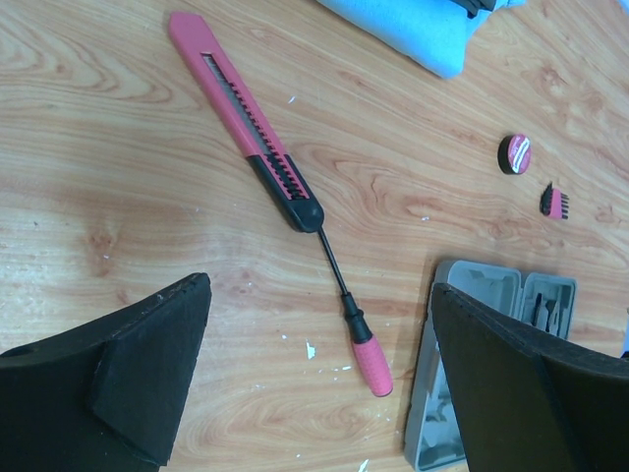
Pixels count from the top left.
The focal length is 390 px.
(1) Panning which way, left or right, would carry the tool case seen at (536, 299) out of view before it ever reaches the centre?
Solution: Left
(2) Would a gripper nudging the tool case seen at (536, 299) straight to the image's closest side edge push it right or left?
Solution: Right
